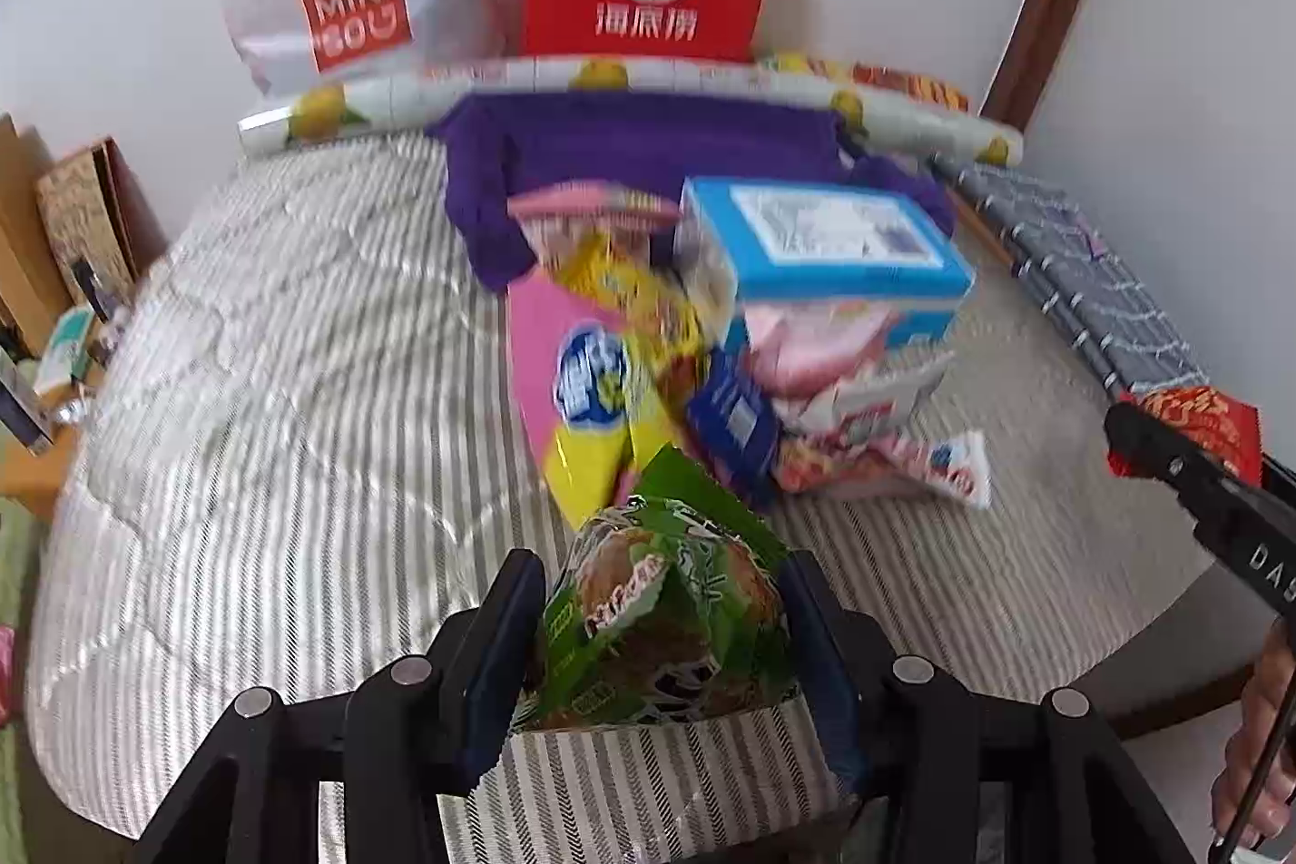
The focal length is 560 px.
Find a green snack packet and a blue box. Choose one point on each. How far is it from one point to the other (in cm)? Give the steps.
Green snack packet: at (662, 623), depth ≈ 8.5 cm
Blue box: at (778, 242), depth ≈ 25.8 cm
Difference in the image plane ≈ 13.2 cm
Depth difference = 25.8 - 8.5 = 17.3 cm
Total distance = √(difference in the image plane² + depth difference²) = √(13.2² + 17.3²) = 21.8 cm
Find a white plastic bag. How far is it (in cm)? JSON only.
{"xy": [354, 4], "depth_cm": 31.6}
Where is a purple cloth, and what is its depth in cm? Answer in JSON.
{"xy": [511, 144], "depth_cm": 37.9}
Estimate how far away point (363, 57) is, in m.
0.352
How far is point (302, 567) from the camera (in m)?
0.184
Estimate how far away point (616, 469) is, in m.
0.185
